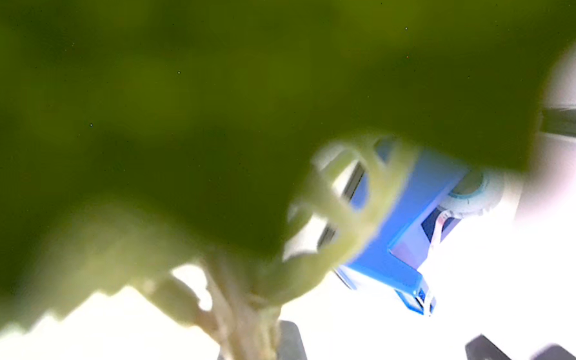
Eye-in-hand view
distance from camera to the point at (11, 353)? Reply in plain English. -> Looks like 0.166m.
Can you tell how far the point at (327, 340) is from the camera? Reply in plain English. -> The camera is 0.354m from the point at (327, 340).
Depth reading at the point at (311, 331)? Reply in plain English. -> Looks like 0.332m.
Camera distance of the point at (316, 319)? Reply in plain English. -> The point at (316, 319) sits about 0.334m away.
Guess how far the point at (568, 226) is from the lens. Reply in plain English. -> It's roughly 0.760m from the lens.
Based on this photo, what's the distance between the point at (311, 331) and the point at (11, 353)? Reply in plain English. -> The distance is about 0.209m.
Where along the depth axis is the point at (560, 308), counting from the camera? Reply in plain English. -> 0.726m from the camera.
